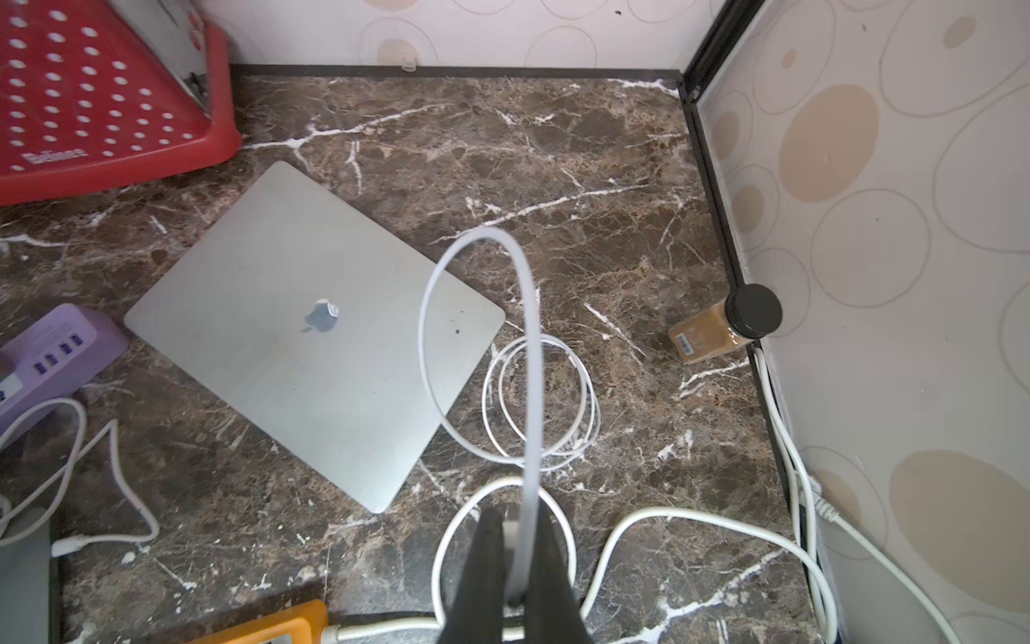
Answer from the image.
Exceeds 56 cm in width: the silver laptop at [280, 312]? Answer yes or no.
No
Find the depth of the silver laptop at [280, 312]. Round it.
36 cm
